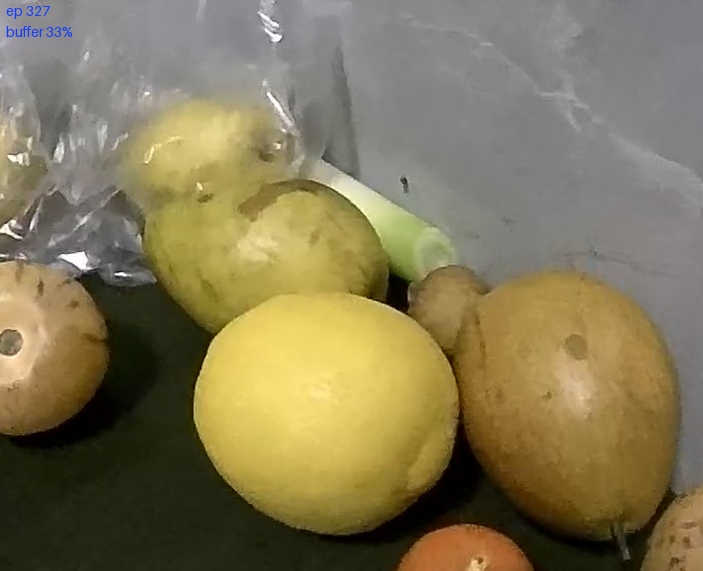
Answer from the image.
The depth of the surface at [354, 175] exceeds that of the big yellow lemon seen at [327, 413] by 12.3 centimeters.
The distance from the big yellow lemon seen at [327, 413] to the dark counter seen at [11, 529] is 10.0 centimeters.
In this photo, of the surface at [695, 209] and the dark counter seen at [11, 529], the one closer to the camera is the surface at [695, 209].
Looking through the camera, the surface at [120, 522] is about 18.3 centimeters away.
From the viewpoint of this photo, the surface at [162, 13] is 23.1 centimeters away.
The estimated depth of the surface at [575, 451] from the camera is 14.9 centimeters.
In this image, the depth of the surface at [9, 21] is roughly 22.0 centimeters.
